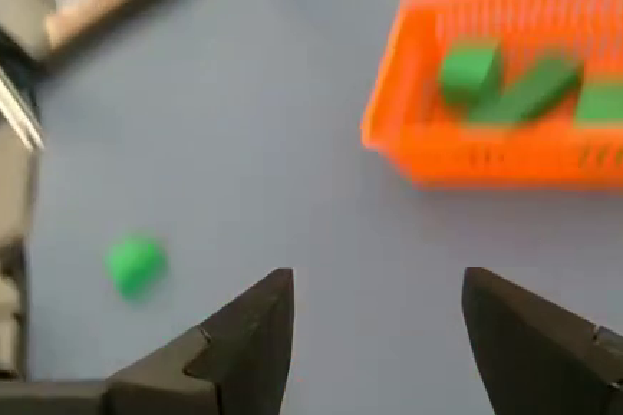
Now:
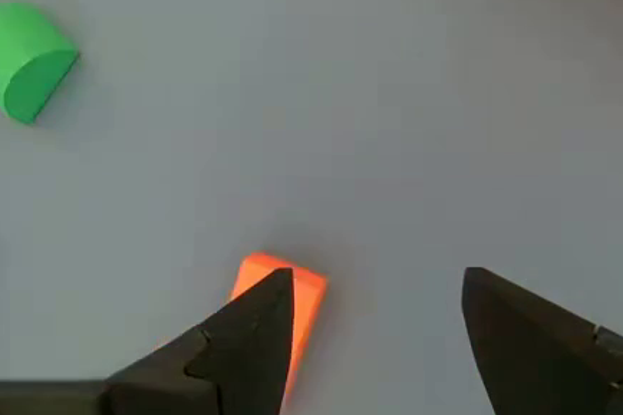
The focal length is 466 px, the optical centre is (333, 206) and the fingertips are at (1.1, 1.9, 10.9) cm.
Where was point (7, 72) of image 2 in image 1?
[128, 268]
